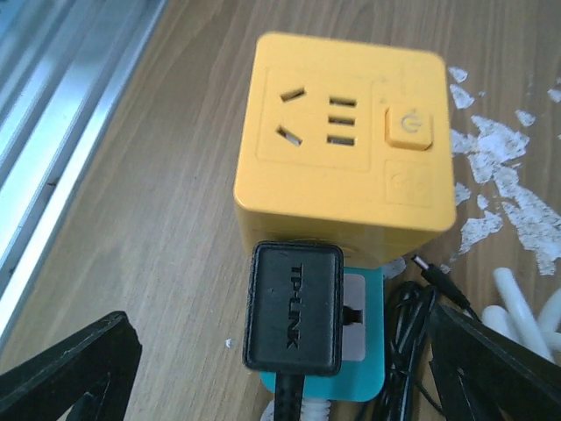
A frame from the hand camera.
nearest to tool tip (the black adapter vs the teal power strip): the black adapter
